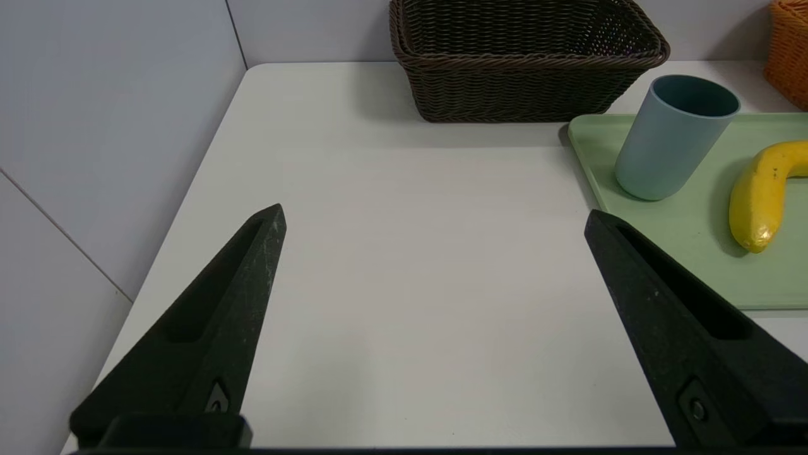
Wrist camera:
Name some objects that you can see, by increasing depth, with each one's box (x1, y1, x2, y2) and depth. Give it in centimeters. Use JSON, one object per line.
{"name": "blue-green cup", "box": [615, 75, 740, 200], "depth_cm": 33.8}
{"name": "yellow banana", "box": [729, 141, 808, 253], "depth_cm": 36.2}
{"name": "green tray", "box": [569, 113, 808, 310], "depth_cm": 39.0}
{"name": "dark brown wicker basket", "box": [389, 0, 670, 122], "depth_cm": 40.9}

